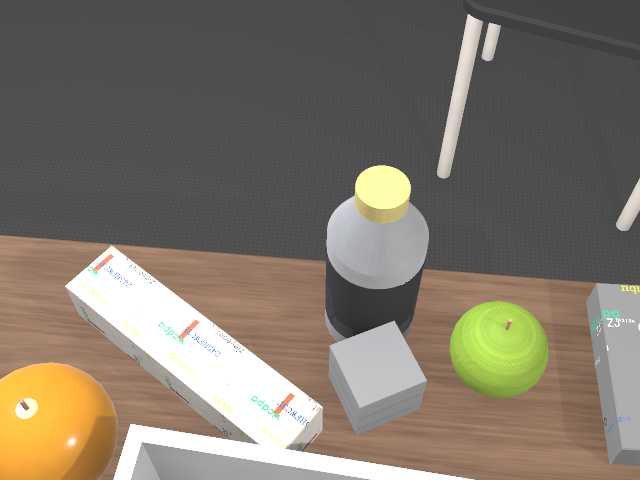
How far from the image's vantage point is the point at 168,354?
1.641 ft

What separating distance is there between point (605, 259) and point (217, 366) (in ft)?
4.24

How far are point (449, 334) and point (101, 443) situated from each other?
0.774ft

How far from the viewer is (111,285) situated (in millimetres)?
528

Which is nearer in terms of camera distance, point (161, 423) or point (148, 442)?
point (148, 442)

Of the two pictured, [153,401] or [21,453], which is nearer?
[21,453]

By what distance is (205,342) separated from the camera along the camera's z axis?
1.656ft

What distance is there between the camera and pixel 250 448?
43.0 centimetres

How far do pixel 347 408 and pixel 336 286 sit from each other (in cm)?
8.0

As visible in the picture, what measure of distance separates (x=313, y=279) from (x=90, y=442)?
7.67 inches

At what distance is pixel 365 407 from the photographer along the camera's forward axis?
47.9 cm

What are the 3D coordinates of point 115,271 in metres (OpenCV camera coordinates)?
(-0.133, 0.021, 0.534)

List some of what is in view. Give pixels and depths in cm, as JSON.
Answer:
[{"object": "box", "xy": [193, 356], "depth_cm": 49.9}]

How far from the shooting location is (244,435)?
18.82 inches

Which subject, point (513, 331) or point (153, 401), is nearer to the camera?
point (513, 331)

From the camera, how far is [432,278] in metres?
0.58

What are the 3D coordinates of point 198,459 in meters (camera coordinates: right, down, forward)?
(-0.065, 0.118, 0.440)

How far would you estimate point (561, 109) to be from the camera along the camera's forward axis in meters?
1.85
